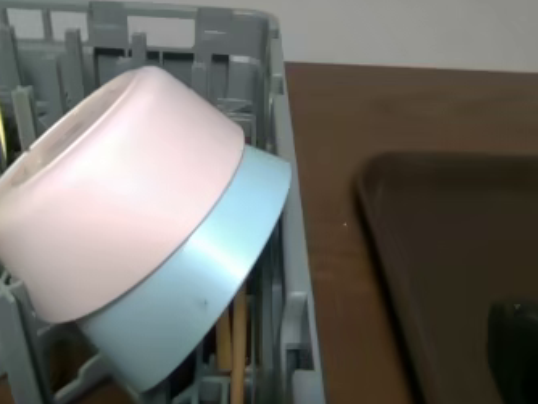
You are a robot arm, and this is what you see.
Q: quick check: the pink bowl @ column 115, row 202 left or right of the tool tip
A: left
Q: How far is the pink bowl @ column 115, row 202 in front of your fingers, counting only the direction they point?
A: 8.2 centimeters
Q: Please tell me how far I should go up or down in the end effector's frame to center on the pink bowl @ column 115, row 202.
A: 2.5 centimeters down
